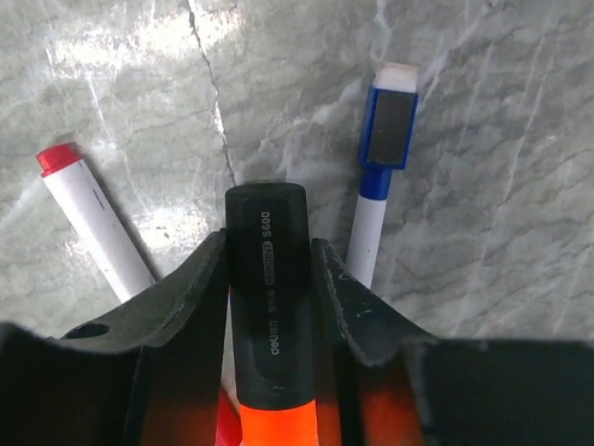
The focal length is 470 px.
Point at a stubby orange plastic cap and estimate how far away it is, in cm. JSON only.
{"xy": [278, 438], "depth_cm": 15.6}
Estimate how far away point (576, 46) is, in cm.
13.9
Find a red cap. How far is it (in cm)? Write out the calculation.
Pixel: (59, 157)
Edges: (42, 165), (75, 148)
Span in pixels = sqrt((75 - 42)**2 + (165 - 148)**2) = 37 px
Actual span ~ 1.1 cm
Distance from the camera = focal length * actual span / span in pixels = 470 * 1.1 / 37 = 14.0 cm
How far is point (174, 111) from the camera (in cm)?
14.5
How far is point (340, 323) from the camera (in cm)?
8.1
